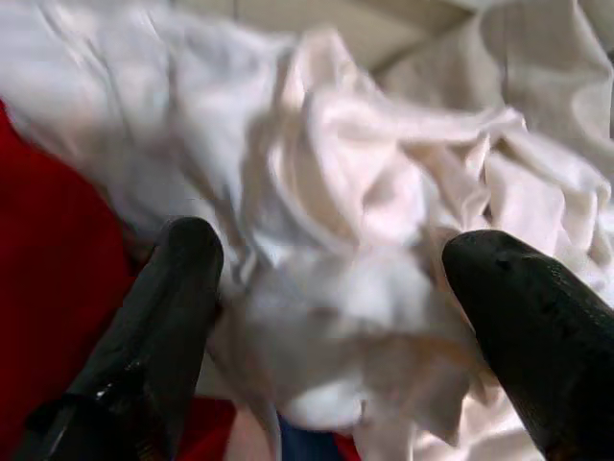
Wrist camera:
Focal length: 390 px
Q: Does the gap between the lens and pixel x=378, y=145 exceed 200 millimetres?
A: No.
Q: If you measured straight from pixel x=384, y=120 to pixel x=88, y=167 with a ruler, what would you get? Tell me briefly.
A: About 88 millimetres apart.
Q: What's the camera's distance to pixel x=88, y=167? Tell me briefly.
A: I'd estimate 116 millimetres.
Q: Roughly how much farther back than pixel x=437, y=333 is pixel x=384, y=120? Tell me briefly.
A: Roughly 25 millimetres farther from the camera.
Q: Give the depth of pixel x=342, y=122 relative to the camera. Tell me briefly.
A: The depth is 102 millimetres.
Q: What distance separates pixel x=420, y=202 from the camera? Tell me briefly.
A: The depth is 106 millimetres.
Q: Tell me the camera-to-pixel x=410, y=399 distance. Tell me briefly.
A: I'd say 89 millimetres.
